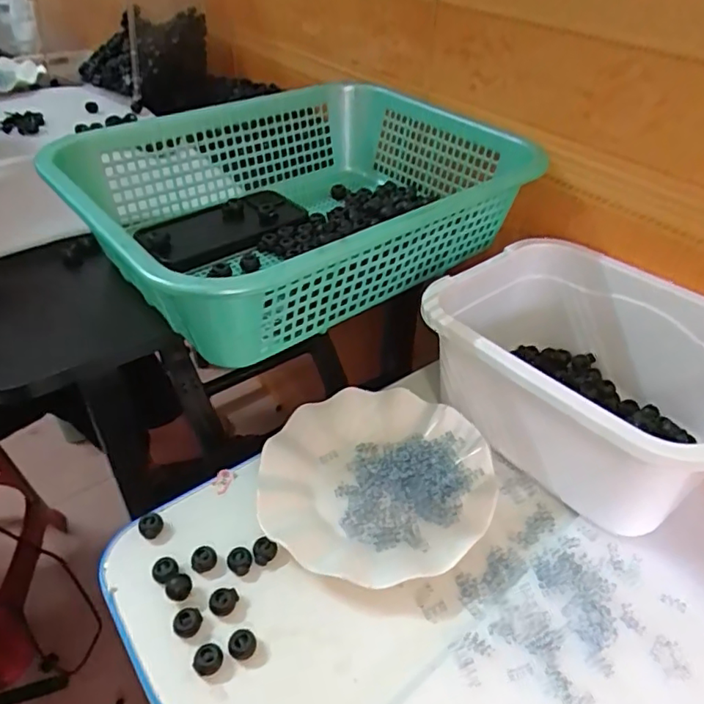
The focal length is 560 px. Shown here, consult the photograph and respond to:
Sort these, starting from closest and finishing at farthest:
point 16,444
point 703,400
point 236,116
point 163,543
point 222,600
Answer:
point 222,600 < point 163,543 < point 703,400 < point 236,116 < point 16,444

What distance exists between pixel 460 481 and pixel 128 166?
0.423m

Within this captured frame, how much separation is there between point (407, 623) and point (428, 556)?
0.047 m

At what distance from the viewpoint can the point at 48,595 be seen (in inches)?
46.00

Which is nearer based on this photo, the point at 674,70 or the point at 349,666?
the point at 349,666

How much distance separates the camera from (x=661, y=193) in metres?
0.480

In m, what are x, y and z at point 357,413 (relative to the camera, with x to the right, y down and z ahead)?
(0.005, 0.056, 0.511)

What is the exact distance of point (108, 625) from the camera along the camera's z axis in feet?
3.193

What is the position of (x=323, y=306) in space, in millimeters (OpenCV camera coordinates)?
(-22, -35, 430)

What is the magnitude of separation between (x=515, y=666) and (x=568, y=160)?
42.0 cm

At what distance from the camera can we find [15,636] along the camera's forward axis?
35.30 inches

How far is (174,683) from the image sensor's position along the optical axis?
35.7 centimetres

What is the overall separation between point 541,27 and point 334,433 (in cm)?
39.9

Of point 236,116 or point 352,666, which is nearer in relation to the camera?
point 352,666

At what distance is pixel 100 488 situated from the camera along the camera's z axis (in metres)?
1.233

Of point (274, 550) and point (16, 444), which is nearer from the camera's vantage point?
point (274, 550)

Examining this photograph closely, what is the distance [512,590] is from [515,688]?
0.066m

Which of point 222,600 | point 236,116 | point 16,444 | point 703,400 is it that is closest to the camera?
point 222,600

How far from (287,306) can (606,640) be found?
0.309 m

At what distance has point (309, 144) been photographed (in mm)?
669

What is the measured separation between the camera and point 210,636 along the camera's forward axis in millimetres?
376

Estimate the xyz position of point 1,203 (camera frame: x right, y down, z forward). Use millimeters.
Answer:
(-402, -170, 643)

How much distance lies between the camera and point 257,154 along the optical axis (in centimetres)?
62.6
